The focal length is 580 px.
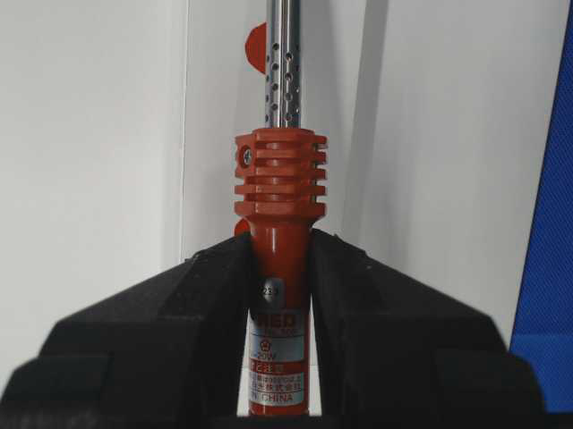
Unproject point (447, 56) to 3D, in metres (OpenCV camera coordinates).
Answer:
(0.062, -0.063, 0.219)

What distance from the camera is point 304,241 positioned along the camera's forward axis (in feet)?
0.496

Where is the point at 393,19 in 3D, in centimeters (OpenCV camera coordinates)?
(4.0, -7.4, 21.1)

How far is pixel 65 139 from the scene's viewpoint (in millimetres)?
202

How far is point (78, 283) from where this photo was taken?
0.216 metres

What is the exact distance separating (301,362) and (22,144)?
0.124 m

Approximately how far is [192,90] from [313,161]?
6.0 cm

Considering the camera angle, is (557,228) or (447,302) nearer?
(447,302)

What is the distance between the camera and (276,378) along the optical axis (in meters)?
0.148

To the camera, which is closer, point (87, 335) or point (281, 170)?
point (87, 335)

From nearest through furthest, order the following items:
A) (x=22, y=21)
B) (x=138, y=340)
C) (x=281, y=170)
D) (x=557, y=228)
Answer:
(x=138, y=340)
(x=281, y=170)
(x=22, y=21)
(x=557, y=228)

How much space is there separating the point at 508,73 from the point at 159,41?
0.132 metres

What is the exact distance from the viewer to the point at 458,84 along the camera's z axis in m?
0.223

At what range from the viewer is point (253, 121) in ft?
0.632

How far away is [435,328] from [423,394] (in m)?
0.012

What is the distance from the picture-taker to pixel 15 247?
209 mm

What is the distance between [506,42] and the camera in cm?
22.2

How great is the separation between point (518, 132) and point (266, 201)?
13.4 cm

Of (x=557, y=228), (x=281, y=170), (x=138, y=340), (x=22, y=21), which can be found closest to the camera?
(x=138, y=340)

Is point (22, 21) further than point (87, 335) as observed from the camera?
Yes

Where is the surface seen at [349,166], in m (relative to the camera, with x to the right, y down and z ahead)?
(0.026, -0.022, 0.223)

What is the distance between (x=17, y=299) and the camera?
21.4cm

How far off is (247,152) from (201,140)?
0.145ft
